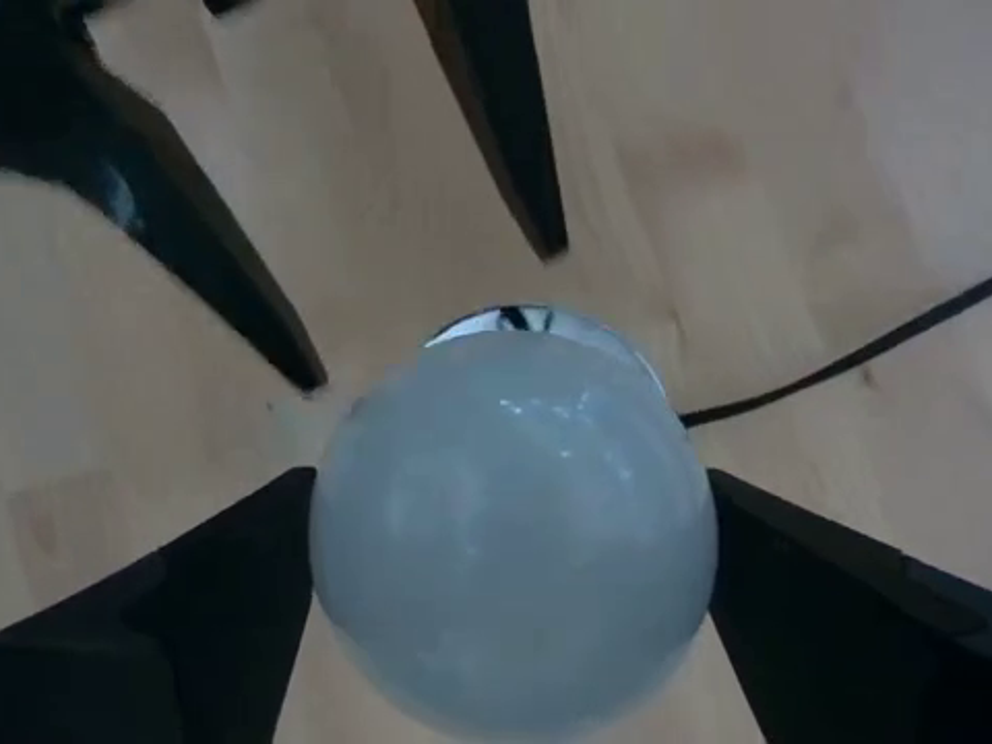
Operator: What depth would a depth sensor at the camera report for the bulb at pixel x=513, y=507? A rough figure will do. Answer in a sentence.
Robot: The distance from the camera to the bulb at pixel x=513, y=507 is 86 mm.
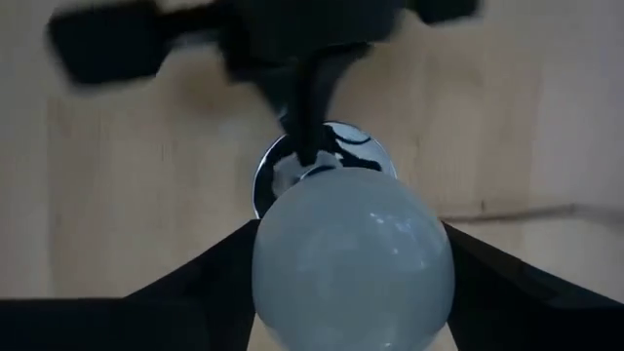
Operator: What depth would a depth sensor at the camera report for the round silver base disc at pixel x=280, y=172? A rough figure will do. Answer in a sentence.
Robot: The distance from the camera to the round silver base disc at pixel x=280, y=172 is 223 mm.
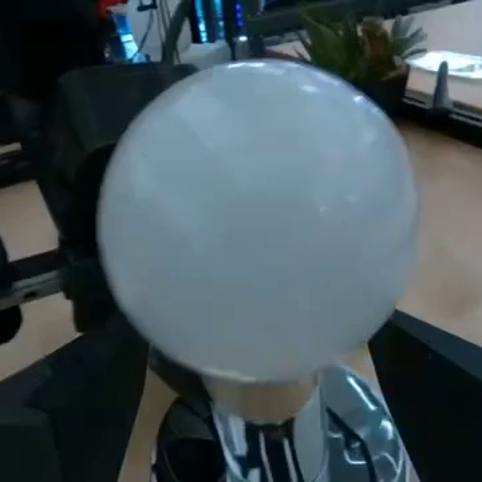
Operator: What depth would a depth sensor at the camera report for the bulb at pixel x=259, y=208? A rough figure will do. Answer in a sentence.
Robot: The distance from the camera to the bulb at pixel x=259, y=208 is 69 mm.
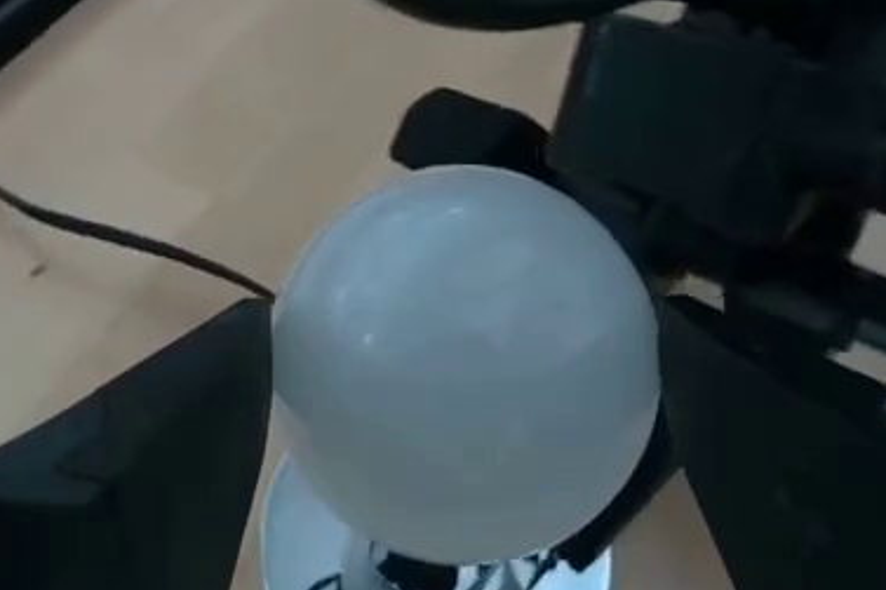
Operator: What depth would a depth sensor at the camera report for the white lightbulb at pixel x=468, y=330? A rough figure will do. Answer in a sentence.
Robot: The distance from the camera to the white lightbulb at pixel x=468, y=330 is 102 mm.
